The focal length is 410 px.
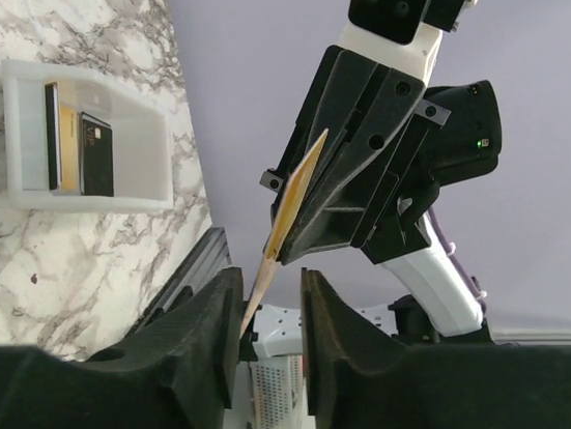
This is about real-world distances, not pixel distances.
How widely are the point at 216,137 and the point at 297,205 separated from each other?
653mm

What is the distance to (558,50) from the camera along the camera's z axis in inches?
24.01

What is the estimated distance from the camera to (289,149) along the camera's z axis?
0.833 ft

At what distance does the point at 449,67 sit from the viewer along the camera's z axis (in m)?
0.649

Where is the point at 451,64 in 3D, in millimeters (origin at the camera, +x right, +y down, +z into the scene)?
(264, -238, 647)

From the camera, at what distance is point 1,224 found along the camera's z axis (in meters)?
0.345

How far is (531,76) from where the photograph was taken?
0.630 metres

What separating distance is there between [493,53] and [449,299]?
16.50 inches

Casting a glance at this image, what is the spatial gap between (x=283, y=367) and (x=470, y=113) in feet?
2.730

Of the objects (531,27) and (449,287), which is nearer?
(449,287)

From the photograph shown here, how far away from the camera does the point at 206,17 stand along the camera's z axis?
71.0cm

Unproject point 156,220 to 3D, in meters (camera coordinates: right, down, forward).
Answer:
(-0.194, 0.009, 0.615)

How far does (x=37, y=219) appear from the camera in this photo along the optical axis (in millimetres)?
385

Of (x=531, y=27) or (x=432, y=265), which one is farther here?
(x=531, y=27)

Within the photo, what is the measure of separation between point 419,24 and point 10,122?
1.019 feet

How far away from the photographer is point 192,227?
2.434 feet

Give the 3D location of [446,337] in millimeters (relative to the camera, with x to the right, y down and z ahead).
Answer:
(193, 147, 479)

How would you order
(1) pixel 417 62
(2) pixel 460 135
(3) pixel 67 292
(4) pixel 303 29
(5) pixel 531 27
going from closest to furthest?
(1) pixel 417 62 < (2) pixel 460 135 < (3) pixel 67 292 < (5) pixel 531 27 < (4) pixel 303 29

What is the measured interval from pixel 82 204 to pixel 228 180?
49.1 cm

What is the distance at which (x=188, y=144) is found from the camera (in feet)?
2.449

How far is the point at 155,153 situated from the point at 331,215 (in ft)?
1.062

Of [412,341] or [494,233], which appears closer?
[412,341]

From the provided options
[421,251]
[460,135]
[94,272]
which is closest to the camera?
[460,135]
